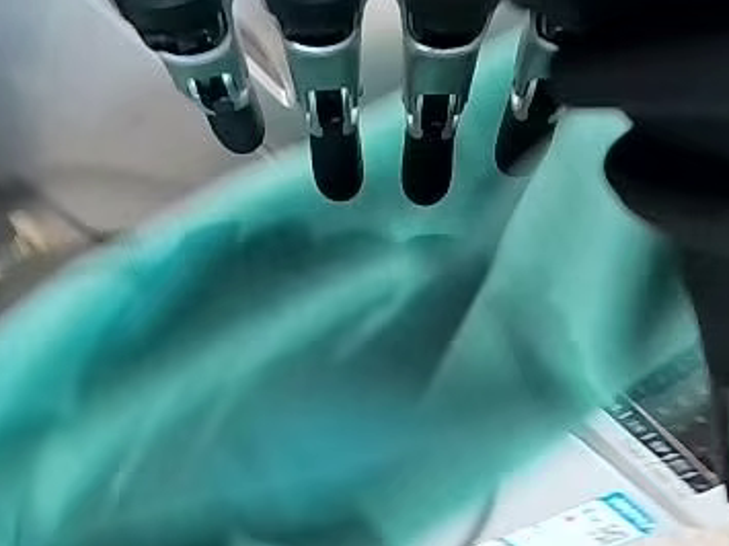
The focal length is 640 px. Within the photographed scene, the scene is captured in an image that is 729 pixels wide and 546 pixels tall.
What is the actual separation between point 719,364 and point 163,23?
0.092 meters

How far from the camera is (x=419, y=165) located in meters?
0.180

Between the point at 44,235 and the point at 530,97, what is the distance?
0.989 ft

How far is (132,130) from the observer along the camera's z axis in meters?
0.334

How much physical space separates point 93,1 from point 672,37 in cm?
30.1

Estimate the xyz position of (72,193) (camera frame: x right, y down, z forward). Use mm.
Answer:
(-154, -40, 358)

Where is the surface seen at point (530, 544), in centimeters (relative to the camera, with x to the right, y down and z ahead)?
(12.9, 21.1, 47.1)

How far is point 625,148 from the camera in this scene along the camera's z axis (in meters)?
0.072

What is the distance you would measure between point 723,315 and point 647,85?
0.026 metres

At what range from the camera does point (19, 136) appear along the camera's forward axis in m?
0.343

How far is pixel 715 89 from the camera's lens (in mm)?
55

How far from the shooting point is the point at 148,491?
0.234 meters

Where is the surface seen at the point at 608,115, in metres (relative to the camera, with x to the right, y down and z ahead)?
(0.071, -0.045, 0.190)

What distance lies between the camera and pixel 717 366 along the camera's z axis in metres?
0.072

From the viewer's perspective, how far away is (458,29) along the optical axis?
0.129 metres

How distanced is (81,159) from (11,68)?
0.048 m

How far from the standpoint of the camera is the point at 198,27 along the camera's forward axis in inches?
4.30
